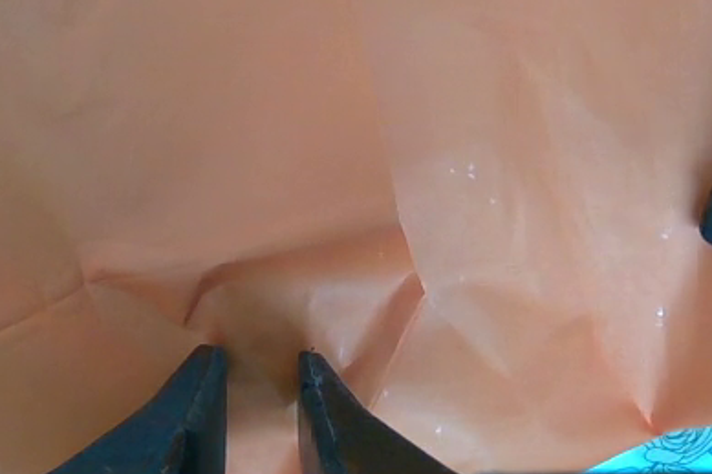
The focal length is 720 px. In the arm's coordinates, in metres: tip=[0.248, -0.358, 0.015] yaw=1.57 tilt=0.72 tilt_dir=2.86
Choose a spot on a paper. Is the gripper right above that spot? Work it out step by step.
Paper: at (50, 114)
Where the gripper would land: (258, 362)
Gap right in the image ≈ -0.039 m
Gap up in the image ≈ 0.051 m
Image right, in the arm's axes = (cos(yaw), sin(yaw)) = (cos(1.57), sin(1.57)) = (0.001, 1.000)
Image up, in the arm's axes = (-sin(yaw), cos(yaw)) = (-1.000, 0.001)
Move = gap right · image right + gap up · image up = -0.039 · (0.001, 1.000) + 0.051 · (-1.000, 0.001) = (-0.051, -0.039) m
Target = tip + move = (0.248, -0.358) + (-0.051, -0.039) = (0.197, -0.397) m
Distance to move = √((-0.051)² + (-0.039)²) = 0.064 m
Lined up (within 0.02 m)? 0.064 ≥ 0.02, so no
